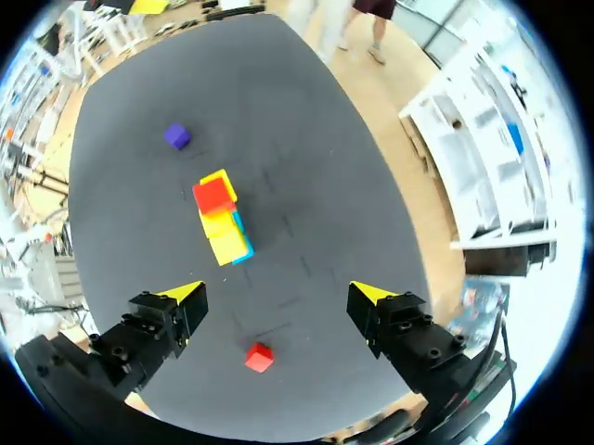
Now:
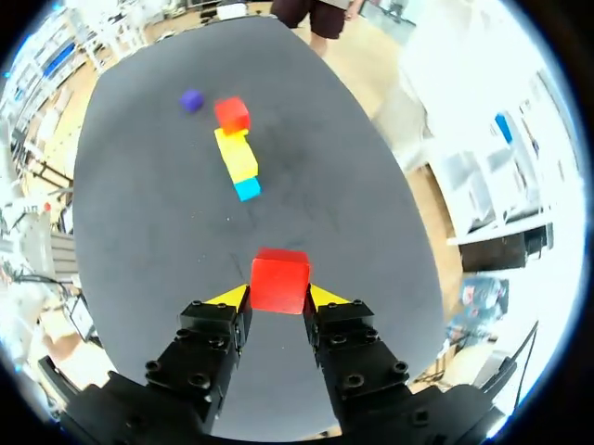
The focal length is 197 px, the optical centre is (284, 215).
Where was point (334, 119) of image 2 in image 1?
[338, 154]
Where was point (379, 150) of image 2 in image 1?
[385, 191]
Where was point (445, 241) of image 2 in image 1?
[449, 245]
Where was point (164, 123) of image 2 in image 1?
[151, 164]
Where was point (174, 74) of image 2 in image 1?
[159, 96]
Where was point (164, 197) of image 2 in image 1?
[161, 251]
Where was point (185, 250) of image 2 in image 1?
hidden
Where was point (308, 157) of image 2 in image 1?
[307, 207]
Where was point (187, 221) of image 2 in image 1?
[186, 277]
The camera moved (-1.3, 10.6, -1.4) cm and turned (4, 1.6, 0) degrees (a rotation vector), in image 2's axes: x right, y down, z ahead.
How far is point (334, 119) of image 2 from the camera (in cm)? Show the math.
Same point in image 1: (338, 154)
Lens distortion: too large to triangulate
Depth by eye ≈ 33.8 cm
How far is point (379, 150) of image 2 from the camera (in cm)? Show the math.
Same point in image 1: (385, 191)
Lens distortion: too large to triangulate
Depth by eye ≈ 33.6 cm
